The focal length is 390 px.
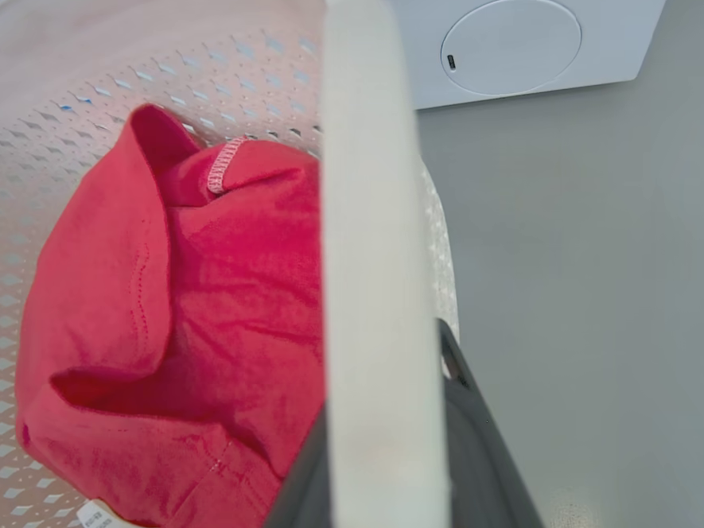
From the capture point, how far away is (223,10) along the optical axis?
0.118 meters

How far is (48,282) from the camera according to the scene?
17.8 centimetres

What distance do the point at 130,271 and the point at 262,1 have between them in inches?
4.41

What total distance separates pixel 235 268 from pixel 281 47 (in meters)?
0.083

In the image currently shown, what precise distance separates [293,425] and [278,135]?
0.119 meters

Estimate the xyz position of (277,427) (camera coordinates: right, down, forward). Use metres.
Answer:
(-0.030, 0.065, 0.158)

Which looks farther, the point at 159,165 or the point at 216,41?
the point at 159,165

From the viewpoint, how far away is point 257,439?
159 mm

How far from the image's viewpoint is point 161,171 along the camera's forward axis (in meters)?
0.166

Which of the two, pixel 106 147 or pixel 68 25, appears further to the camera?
pixel 106 147

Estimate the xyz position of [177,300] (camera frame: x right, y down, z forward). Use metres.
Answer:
(-0.068, 0.015, 0.159)

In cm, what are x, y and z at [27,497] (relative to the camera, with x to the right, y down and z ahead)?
(-17.0, 12.2, 21.0)

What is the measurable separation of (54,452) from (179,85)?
0.145 m

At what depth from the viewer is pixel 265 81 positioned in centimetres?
14.4

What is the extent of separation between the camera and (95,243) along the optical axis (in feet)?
0.565

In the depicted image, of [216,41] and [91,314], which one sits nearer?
[216,41]

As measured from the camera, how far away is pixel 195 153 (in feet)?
0.554

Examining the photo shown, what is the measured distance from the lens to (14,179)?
0.204 metres

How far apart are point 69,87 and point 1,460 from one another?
196mm

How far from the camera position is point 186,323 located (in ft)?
0.520

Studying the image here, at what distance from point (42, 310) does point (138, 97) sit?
0.327ft
